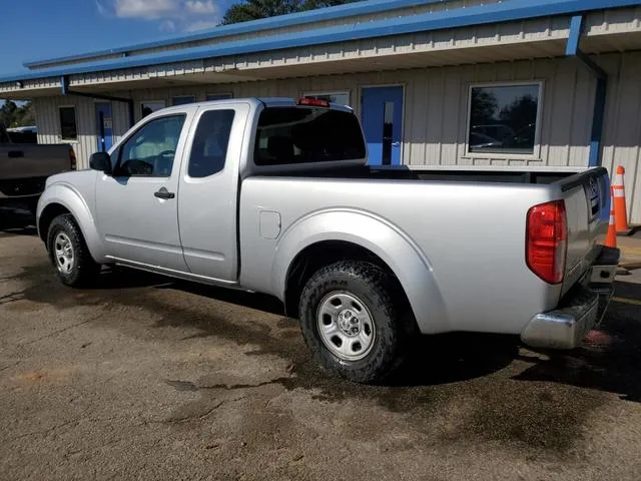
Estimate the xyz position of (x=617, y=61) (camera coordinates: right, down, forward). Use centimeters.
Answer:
(471, -284, 883)

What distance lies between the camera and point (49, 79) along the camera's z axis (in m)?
15.8

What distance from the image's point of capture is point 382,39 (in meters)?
9.11

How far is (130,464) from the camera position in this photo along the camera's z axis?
2.77 meters

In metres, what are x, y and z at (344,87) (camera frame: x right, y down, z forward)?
(0.50, -3.22, 11.73)

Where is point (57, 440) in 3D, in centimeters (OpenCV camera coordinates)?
(-141, 107, 299)

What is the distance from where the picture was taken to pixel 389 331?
340 centimetres

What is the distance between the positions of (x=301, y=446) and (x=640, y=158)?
8313mm

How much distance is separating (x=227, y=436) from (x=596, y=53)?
872cm

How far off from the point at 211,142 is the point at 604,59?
289 inches

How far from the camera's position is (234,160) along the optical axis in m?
4.19

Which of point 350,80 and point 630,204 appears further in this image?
point 350,80

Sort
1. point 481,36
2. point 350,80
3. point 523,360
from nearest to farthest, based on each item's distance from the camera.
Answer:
point 523,360
point 481,36
point 350,80

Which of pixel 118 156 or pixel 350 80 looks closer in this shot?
pixel 118 156

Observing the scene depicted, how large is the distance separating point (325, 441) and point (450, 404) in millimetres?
871

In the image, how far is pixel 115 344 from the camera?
14.3 ft

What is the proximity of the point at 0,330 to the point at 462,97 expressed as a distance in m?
8.42

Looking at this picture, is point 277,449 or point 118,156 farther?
point 118,156

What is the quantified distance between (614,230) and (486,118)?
414cm

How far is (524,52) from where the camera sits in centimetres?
886

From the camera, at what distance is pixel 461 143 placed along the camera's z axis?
1045 centimetres

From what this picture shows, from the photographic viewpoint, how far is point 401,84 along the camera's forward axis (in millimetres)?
10945

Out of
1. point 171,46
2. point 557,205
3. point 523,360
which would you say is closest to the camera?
point 557,205
